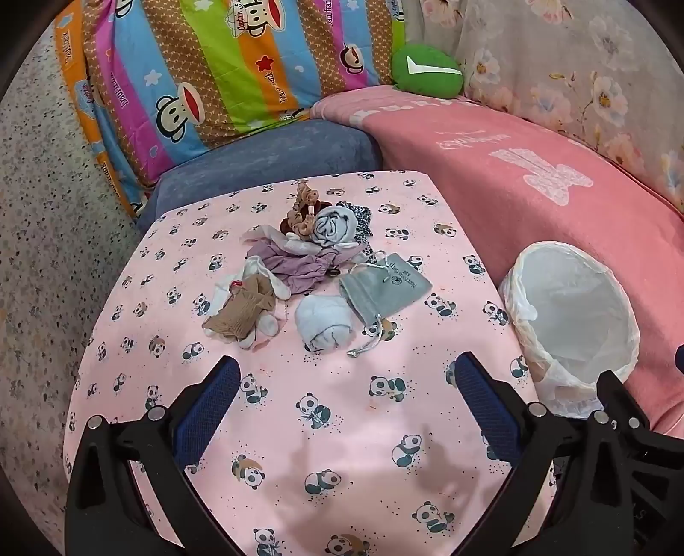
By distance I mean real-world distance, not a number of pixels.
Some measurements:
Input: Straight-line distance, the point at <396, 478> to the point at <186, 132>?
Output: Straight line: 106.8 centimeters.
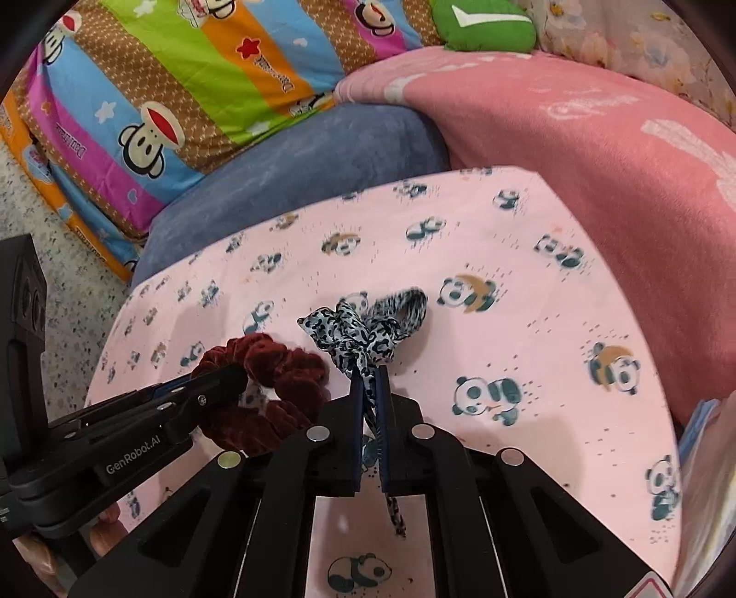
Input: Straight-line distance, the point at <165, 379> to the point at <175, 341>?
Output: Straight line: 4.3 centimeters.
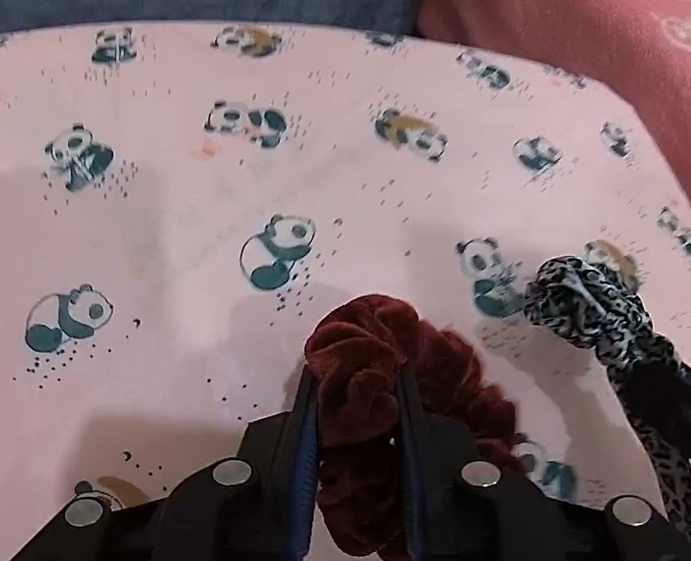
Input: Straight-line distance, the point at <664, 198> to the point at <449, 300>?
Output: Straight line: 17.4 centimeters.
